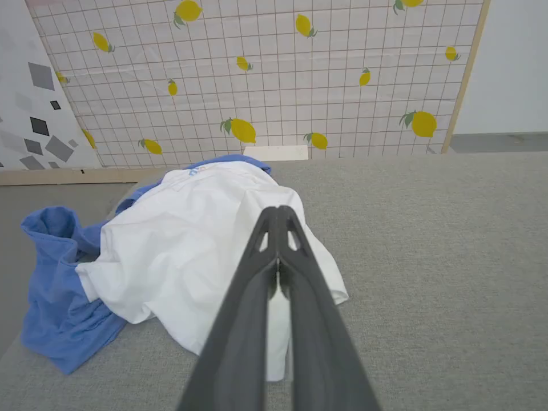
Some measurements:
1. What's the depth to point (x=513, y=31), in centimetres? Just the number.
87.5
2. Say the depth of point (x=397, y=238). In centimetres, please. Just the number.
29.9
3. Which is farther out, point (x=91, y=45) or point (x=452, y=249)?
point (x=91, y=45)
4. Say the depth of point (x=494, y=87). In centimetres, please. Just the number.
98.8
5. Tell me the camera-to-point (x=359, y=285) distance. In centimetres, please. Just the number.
25.9
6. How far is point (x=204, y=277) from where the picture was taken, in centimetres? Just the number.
25.1
